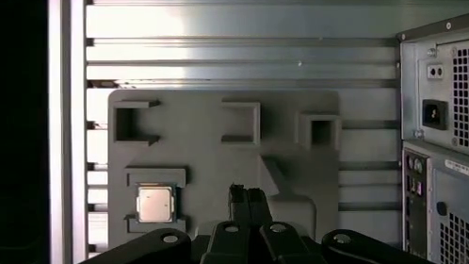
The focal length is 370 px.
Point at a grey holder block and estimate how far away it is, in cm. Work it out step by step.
Pixel: (317, 129)
Edges: (296, 130), (340, 131)
Apparent size = sqrt((340 - 296)^2 + (131 - 130)^2) = 44 px
Actual size ≈ 4.0 cm
Distance from the camera = focal length * actual size / apparent size = 370 * 4.0 / 44 = 33.6 cm
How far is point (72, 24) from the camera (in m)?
0.355
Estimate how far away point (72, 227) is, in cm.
35.8
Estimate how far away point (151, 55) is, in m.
0.357
